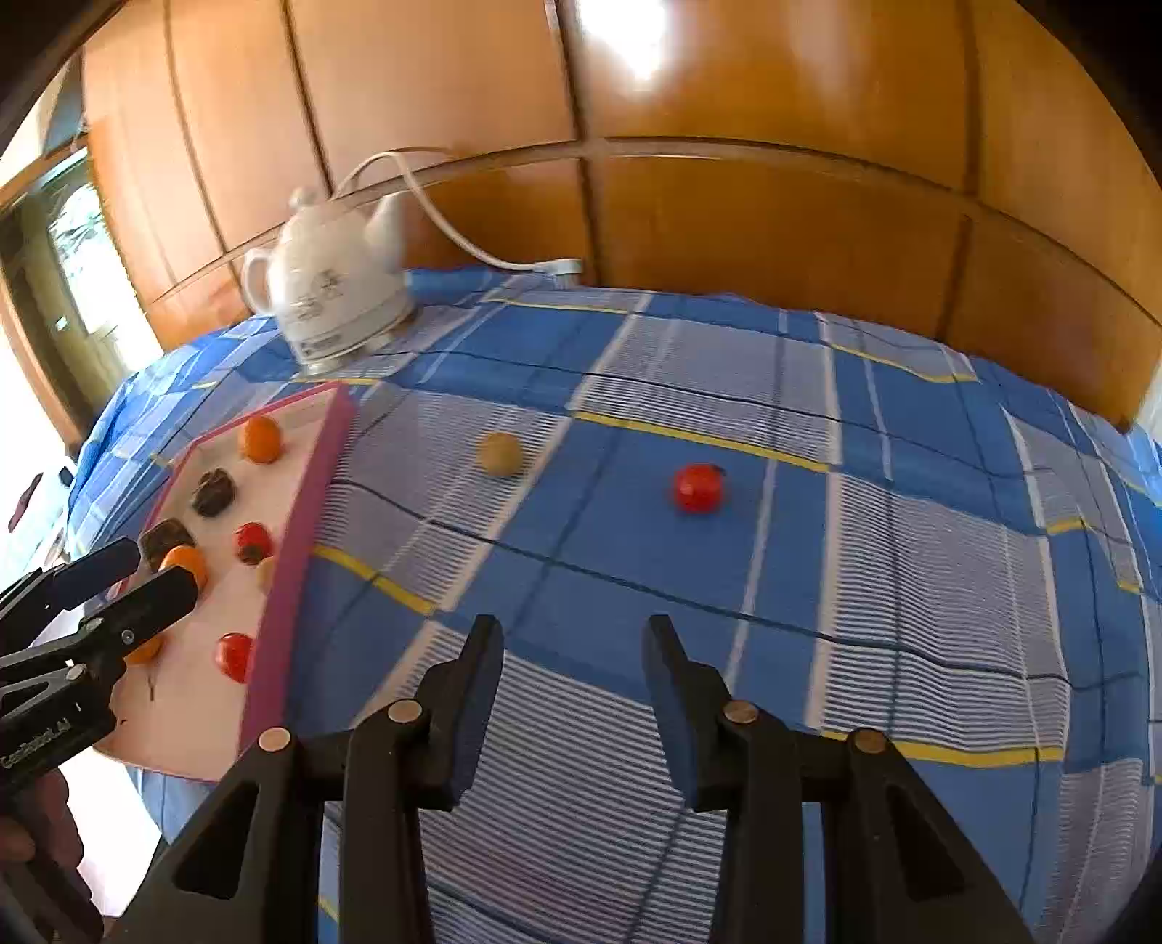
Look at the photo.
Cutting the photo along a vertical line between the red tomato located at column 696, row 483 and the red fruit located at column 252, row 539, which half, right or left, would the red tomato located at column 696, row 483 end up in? right
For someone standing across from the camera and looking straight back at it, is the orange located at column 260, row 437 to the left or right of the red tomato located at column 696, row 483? right
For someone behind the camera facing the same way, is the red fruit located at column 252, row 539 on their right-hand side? no
